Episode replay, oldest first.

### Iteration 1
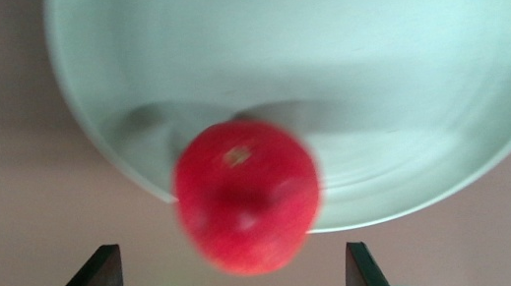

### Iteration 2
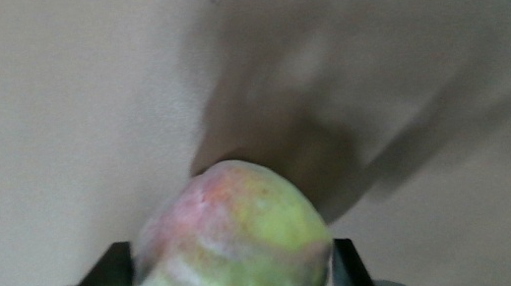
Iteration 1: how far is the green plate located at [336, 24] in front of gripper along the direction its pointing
About 2.8 centimetres.
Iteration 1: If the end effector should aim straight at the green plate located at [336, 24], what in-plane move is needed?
Correction is 4.8 centimetres right and 10.0 centimetres up.
